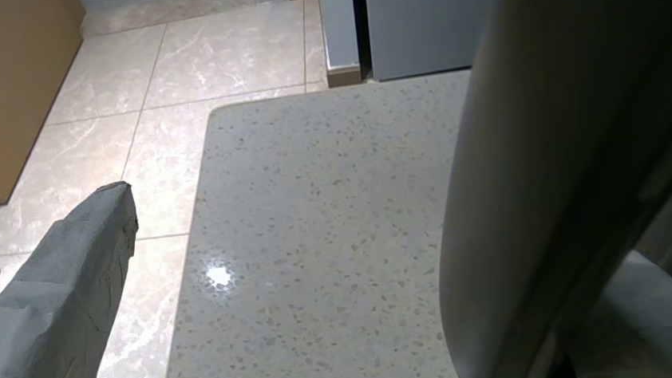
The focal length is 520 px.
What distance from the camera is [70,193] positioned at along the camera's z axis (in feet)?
5.095

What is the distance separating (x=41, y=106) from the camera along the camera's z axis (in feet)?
5.980

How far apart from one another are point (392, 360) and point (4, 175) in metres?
1.737

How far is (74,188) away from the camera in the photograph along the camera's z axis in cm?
156.2

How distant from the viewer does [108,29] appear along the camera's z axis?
87.87 inches

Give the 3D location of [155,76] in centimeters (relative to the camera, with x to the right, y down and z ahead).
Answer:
(-67.6, -42.0, 191.6)

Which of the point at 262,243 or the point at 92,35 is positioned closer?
the point at 262,243

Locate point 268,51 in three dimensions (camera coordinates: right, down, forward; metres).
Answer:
(-0.248, -0.500, 1.916)

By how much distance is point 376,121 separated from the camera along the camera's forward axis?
0.343m

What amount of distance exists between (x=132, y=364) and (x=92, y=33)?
166.1 cm

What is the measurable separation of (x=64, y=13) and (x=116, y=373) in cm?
162.6

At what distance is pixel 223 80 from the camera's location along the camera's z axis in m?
1.830

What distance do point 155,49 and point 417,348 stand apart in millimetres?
2065

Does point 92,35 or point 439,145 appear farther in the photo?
point 92,35

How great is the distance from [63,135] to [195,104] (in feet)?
1.604

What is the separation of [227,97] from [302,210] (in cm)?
153.4

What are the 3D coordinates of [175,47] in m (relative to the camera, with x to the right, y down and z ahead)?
(-0.634, -0.558, 2.033)

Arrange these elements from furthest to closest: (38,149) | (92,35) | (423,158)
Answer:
1. (92,35)
2. (38,149)
3. (423,158)

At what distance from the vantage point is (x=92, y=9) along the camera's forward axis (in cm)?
240.3

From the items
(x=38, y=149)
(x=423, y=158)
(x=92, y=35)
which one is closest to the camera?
(x=423, y=158)

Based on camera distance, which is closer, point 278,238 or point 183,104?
point 278,238

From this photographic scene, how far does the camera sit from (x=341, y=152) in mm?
328

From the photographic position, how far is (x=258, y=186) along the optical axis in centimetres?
31.7
